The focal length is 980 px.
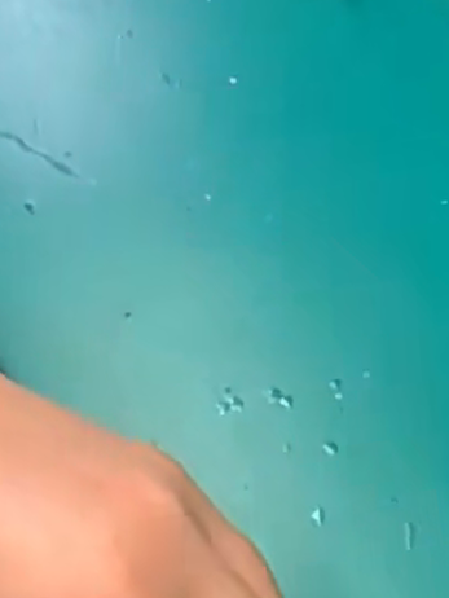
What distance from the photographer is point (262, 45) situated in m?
0.35

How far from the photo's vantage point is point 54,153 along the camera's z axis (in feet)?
1.11

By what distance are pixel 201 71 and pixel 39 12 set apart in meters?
0.07

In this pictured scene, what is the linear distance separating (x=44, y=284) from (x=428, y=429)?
0.13 meters

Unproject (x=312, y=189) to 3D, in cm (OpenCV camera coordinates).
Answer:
(3.0, -3.7, 33.0)

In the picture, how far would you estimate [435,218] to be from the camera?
327mm

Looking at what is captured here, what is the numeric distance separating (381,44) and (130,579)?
0.21 metres

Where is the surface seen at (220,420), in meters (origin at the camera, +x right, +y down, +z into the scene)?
(-0.001, 0.036, 0.306)

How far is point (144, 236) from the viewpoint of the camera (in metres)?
0.33

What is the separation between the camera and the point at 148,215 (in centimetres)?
32.8

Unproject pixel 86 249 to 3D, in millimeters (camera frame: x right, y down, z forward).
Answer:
(-46, -17, 325)

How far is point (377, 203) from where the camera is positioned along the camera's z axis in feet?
1.07

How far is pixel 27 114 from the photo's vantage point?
13.44 inches

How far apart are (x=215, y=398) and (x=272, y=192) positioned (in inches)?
2.86

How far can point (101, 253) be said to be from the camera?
0.32 meters

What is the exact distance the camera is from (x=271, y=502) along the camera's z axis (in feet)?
0.98
